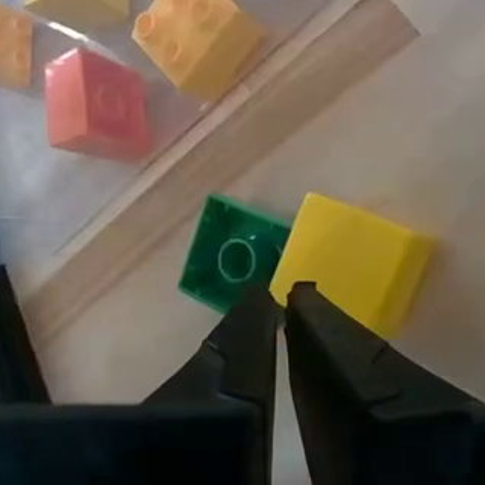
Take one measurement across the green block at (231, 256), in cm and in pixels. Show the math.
True size: about 3.1 cm
Opposite edges: (212, 307), (251, 208)
Size in pixels = sqrt((251 - 212)^2 + (307 - 208)^2) = 106 px
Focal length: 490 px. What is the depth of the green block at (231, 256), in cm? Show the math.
Depth = focal length * true size / size in pixels = 490 * 3.1 / 106 = 14.3 cm
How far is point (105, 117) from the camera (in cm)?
17.2
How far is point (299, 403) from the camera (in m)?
0.09
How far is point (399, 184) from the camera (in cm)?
14.3
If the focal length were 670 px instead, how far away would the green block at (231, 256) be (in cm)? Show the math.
Depth = focal length * true size / size in pixels = 670 * 3.1 / 106 = 19.6 cm
